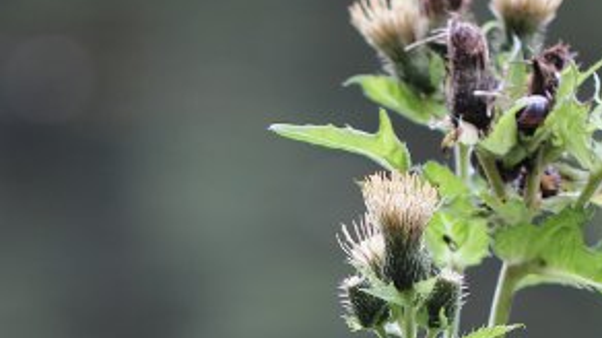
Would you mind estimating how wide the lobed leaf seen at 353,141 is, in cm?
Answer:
1.3 cm
